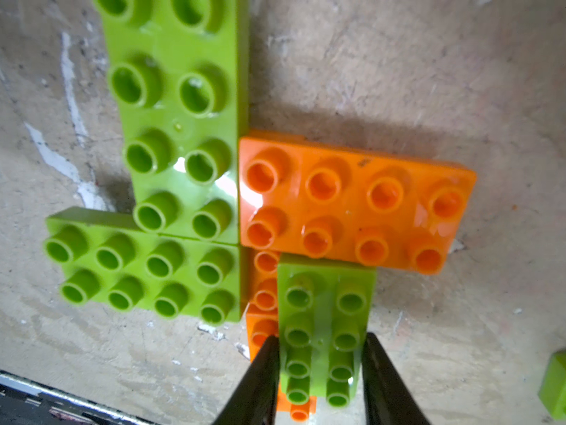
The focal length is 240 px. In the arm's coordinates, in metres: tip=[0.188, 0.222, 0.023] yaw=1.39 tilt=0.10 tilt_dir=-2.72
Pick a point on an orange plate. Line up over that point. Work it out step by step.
Orange plate: at (368, 208)
Spot straight below the gripper: (319, 348)
Offset right in the image: about 0.014 m
Offset up in the image: about 0.057 m
Image right, in the arm's axes = (cos(yaw), sin(yaw)) = (cos(1.39), sin(1.39)) = (0.180, 0.984)
Image up, in the arm's axes = (-sin(yaw), cos(yaw)) = (-0.984, 0.180)
Move = offset right * image right + offset up * image up = 0.014 * (0.180, 0.984) + 0.057 * (-0.984, 0.180) = (-0.054, 0.024) m
Target = tip + move = (0.188, 0.222) + (-0.054, 0.024) = (0.134, 0.246) m
Length of the move = sqrt((-0.054)^2 + 0.024^2) = 0.059 m
Lined up already (within 0.02 m)? 0.059 >= 0.02, so no
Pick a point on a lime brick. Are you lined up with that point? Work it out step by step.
Lime brick: at (177, 43)
Spot straight below the gripper: (319, 348)
Offset right in the image: about -0.034 m
Offset up in the image: about 0.095 m
Image right, in the arm's axes = (cos(yaw), sin(yaw)) = (cos(1.39), sin(1.39)) = (0.180, 0.984)
Image up, in the arm's axes = (-sin(yaw), cos(yaw)) = (-0.984, 0.180)
Move = offset right * image right + offset up * image up = -0.034 * (0.180, 0.984) + 0.095 * (-0.984, 0.180) = (-0.100, -0.016) m
Target = tip + move = (0.188, 0.222) + (-0.100, -0.016) = (0.088, 0.206) m
Length of the move = sqrt((-0.100)^2 + (-0.016)^2) = 0.101 m
Lined up (within 0.02 m)? 0.101 >= 0.02, so no
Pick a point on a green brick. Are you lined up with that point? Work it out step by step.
Green brick: at (127, 267)
Spot straight below the gripper: (319, 348)
Offset right in the image: about -0.067 m
Offset up in the image: about 0.034 m
Image right, in the arm's axes = (cos(yaw), sin(yaw)) = (cos(1.39), sin(1.39)) = (0.180, 0.984)
Image up, in the arm's axes = (-sin(yaw), cos(yaw)) = (-0.984, 0.180)
Move = offset right * image right + offset up * image up = -0.067 * (0.180, 0.984) + 0.034 * (-0.984, 0.180) = (-0.046, -0.060) m
Target = tip + move = (0.188, 0.222) + (-0.046, -0.060) = (0.142, 0.162) m
Length of the move = sqrt((-0.046)^2 + (-0.060)^2) = 0.076 m
Lined up (within 0.02 m)? 0.076 >= 0.02, so no
